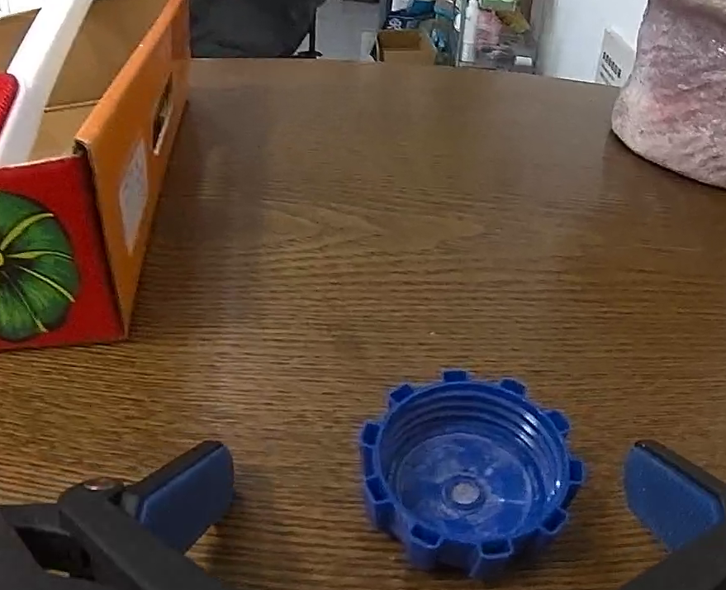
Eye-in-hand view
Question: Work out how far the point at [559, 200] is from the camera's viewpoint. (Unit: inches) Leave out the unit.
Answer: 10.9

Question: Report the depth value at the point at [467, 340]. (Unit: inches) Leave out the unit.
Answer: 8.0

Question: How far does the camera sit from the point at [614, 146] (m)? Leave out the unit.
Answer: 0.327

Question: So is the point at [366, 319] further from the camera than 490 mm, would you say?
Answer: Nope

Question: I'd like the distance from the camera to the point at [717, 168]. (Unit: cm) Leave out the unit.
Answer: 28.8

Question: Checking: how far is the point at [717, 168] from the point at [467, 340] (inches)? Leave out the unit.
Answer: 7.7

